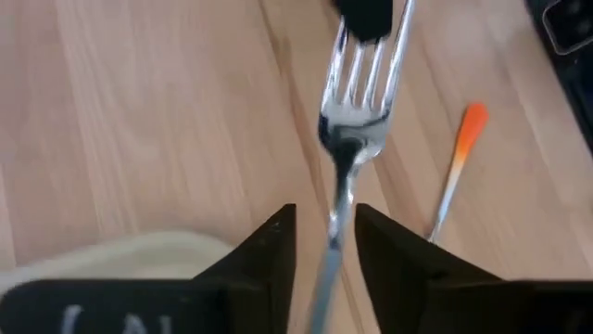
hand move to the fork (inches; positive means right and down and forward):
0.3, -1.4, 0.1
